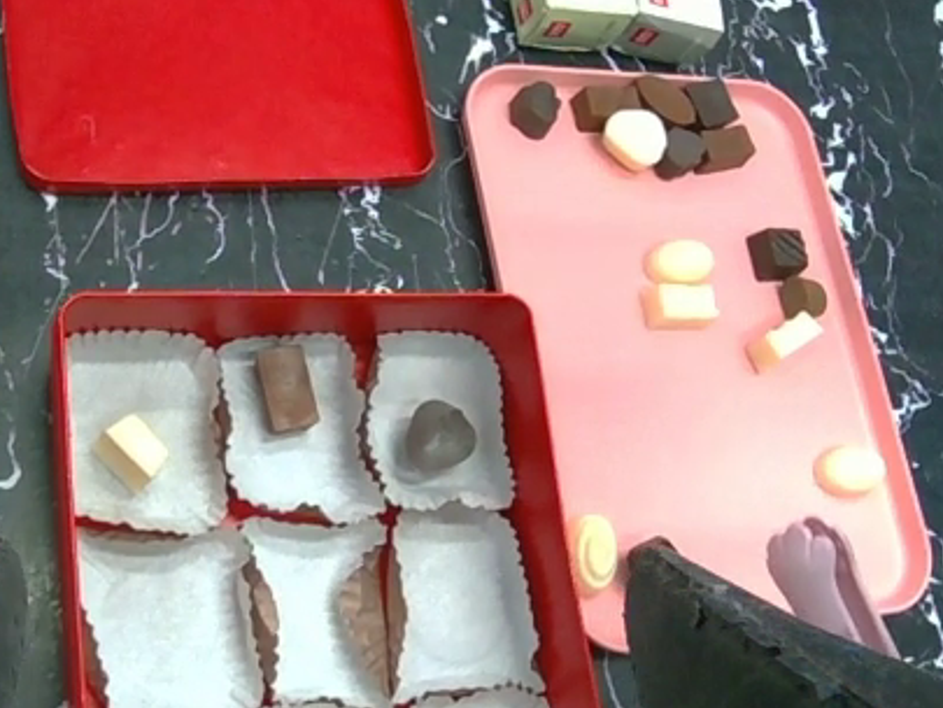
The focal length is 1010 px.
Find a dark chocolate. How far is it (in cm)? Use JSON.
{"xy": [539, 105], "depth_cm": 52.0}
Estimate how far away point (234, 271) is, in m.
0.465
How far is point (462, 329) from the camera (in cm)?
46.0
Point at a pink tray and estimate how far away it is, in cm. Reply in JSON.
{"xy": [688, 436], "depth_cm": 51.0}
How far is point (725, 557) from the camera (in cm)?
49.7
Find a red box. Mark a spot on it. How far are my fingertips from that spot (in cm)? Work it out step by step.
Where the fingertips would meet: pixel (322, 567), depth ≈ 14.9 cm
Red box: pixel (222, 315), depth ≈ 41.5 cm
Ahead = object depth - fingertip depth = 41.5 - 14.9 = 26.6 cm
Right of the fingertips ≈ -4.5 cm
Down from the fingertips ≈ -7.2 cm
Straight-line distance = √(ahead² + right² + down²) = √(26.6² + (-4.5)² + (-7.2)²) = 27.9 cm
